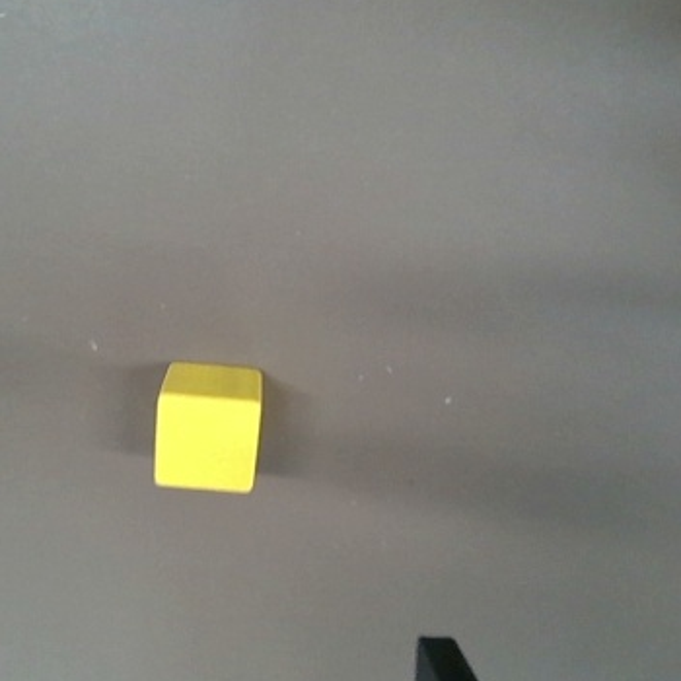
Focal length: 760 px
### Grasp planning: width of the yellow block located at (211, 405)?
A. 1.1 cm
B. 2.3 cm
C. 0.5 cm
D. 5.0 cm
D. 5.0 cm

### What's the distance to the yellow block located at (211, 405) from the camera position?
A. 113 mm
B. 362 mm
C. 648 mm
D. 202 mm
B. 362 mm

